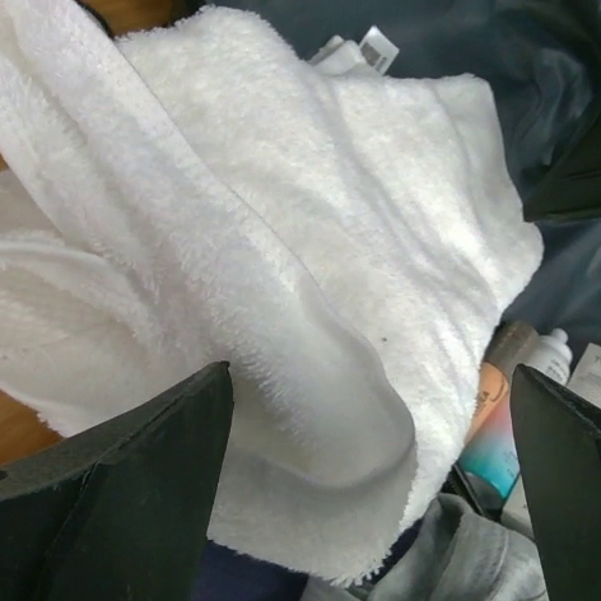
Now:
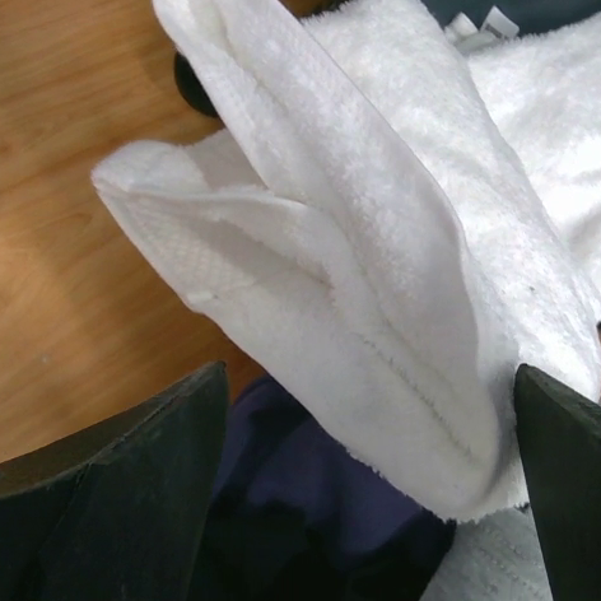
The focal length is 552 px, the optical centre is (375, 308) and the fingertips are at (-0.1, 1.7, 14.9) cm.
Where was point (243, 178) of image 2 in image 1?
[33, 222]
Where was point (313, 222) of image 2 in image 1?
[112, 278]
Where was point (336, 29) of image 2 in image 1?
[169, 47]
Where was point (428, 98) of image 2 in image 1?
[273, 131]
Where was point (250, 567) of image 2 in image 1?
out of view
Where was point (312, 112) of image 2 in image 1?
[119, 145]
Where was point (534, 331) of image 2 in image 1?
[391, 385]
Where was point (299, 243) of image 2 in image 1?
[100, 300]
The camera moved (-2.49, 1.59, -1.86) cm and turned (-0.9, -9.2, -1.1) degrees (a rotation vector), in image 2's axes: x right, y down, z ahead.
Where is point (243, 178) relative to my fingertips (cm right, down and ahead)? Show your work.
Match in image 1: (33, 222)
Lens distortion: small
Without the rotation = (33, 222) rotated by (0.9, 9.2, 1.1) degrees = (146, 215)
Parallax in x = 146 - 243 = -97 px
Pixels from centre = 146 - 375 = -229 px
Depth = (focal length · move right - pixels from centre · move ahead) / parallax = (552 · (-2.49) - (-229) · (-1.86)) / (-97) = (-1374.48 - 425.94) / (-97) = -1800.42 / (-97) = 18.6 cm
Right of the camera = (x - centre x) · depth / focal length = (243 - 375) · 18.6 / 552 = -4.4 cm
Down from the camera = (y - centre y) · depth / focal length = (178 - 308) · 18.6 / 552 = -4.4 cm
Offset = (right, down, depth) - fingertips = (-4.4, -4.4, 18.6) - (-0.1, 1.7, 14.9) = (-4.3, -6.1, 3.7) cm
Between the fingers? no
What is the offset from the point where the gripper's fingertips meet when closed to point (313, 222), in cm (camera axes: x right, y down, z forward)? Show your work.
Match in image 1: (112, 278)
Lens distortion: small
Without the rotation = (112, 278) rotated by (0.9, 9.2, 1.1) degrees = (214, 267)
Parallax in x = 214 - 313 = -99 px
Pixels from centre = 214 - 375 = -161 px
Depth = (focal length · move right - pixels from centre · move ahead) / parallax = (552 · (-2.49) - (-161) · (-1.86)) / (-99) = (-1374.48 - 299.46) / (-99) = -1673.94 / (-99) = 16.9 cm
Right of the camera = (x - centre x) · depth / focal length = (313 - 375) · 16.9 / 552 = -1.9 cm
Down from the camera = (y - centre y) · depth / focal length = (222 - 308) · 16.9 / 552 = -2.6 cm
Offset = (right, down, depth) - fingertips = (-1.9, -2.6, 16.9) - (-0.1, 1.7, 14.9) = (-1.8, -4.3, 2.0) cm
Between the fingers? no
